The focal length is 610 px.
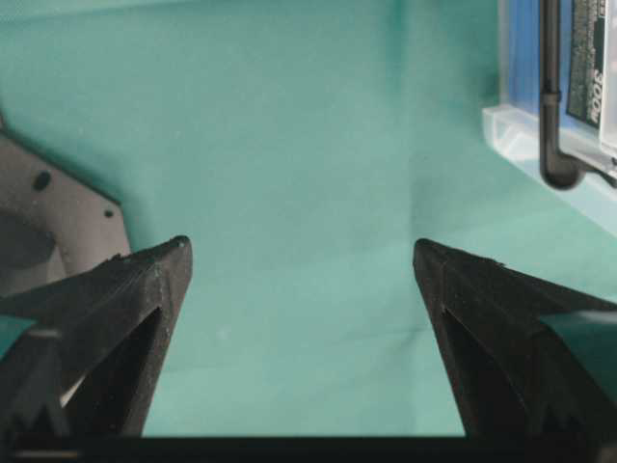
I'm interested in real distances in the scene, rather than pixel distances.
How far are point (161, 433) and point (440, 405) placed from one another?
0.724 feet

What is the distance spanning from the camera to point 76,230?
1.210ft

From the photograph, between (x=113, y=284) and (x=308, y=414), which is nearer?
(x=113, y=284)

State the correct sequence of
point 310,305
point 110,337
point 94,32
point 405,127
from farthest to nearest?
point 310,305 → point 405,127 → point 94,32 → point 110,337

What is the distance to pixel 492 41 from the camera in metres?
0.385

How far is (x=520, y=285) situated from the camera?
118mm

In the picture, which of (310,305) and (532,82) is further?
(310,305)

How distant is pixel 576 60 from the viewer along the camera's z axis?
29.7cm

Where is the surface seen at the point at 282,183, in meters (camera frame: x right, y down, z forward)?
(-0.010, -0.028, 0.398)

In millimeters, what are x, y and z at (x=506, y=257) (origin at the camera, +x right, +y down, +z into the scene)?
(153, 22, 450)

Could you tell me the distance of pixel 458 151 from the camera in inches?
16.15

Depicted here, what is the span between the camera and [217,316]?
43.0cm

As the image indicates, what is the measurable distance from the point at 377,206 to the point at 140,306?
30.3 centimetres

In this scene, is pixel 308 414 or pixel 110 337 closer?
pixel 110 337

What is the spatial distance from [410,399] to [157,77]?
0.310m

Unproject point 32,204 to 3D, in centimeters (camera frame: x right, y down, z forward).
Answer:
(-15.5, -1.3, 35.8)

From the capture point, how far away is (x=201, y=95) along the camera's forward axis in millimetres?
368

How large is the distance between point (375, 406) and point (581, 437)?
415mm

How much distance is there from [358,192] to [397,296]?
8.9cm

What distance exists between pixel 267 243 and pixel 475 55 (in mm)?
180

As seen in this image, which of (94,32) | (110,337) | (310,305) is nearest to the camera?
(110,337)

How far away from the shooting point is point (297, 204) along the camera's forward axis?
0.406 metres

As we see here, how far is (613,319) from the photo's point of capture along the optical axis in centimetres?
9.9
